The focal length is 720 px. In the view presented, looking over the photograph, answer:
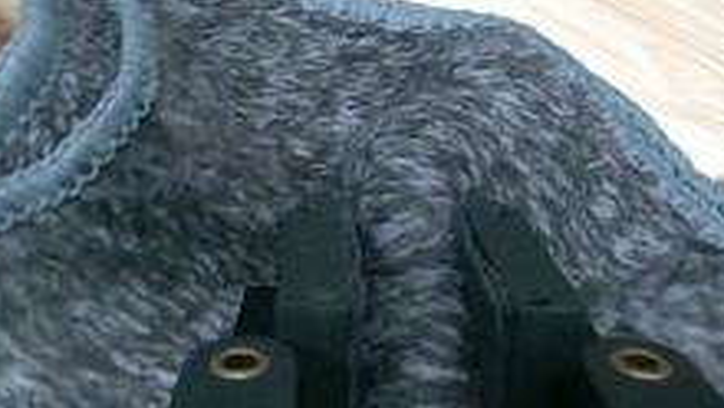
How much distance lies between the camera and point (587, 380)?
0.07 metres

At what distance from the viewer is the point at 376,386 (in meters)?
0.09

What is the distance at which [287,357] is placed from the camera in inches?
2.78

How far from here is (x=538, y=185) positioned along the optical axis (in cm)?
12.3

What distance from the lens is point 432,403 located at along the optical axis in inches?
3.40

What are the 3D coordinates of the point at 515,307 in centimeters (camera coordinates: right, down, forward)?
(1.6, 1.1, 7.5)

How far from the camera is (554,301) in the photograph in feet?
0.25

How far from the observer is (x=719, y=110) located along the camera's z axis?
0.788 feet

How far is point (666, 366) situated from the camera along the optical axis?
7.1cm

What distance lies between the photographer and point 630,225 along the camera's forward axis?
0.12m

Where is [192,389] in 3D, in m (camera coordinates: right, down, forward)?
(-0.016, 0.017, 0.065)

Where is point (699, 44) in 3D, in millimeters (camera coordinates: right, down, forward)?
(115, -55, 248)
